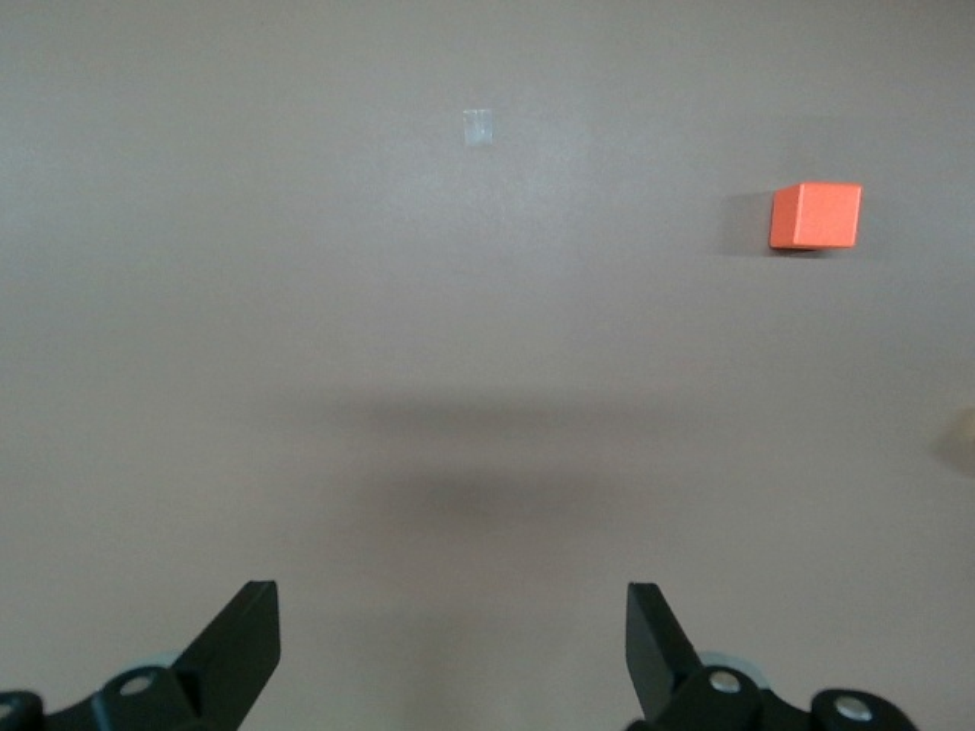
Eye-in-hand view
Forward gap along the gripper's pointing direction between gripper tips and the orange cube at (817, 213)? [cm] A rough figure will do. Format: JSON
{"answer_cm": 32}
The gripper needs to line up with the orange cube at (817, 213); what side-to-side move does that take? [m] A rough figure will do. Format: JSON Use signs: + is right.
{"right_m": 0.27}
